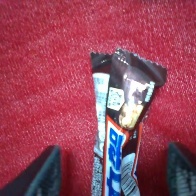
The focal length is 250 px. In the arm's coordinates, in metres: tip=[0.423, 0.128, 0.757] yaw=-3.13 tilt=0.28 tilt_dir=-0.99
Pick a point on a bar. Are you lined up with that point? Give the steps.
Bar: pixel (123, 135)
Spot straight below the gripper: (110, 159)
Offset right in the image ≈ 0.006 m
Offset up in the image ≈ 0.015 m
Image right, in the arm's axes = (cos(yaw), sin(yaw)) = (cos(-3.13), sin(-3.13)) = (-1.000, -0.012)
Image up, in the arm's axes = (-sin(yaw), cos(yaw)) = (0.012, -1.000)
Move = offset right · image right + offset up · image up = 0.006 · (-1.000, -0.012) + 0.015 · (0.012, -1.000) = (-0.006, -0.015) m
New position = tip + move = (0.423, 0.128) + (-0.006, -0.015) = (0.417, 0.113) m
Length of the move = √((-0.006)² + (-0.015)²) = 0.016 m
Lined up (within 0.02 m)? 0.016 < 0.02, so yes
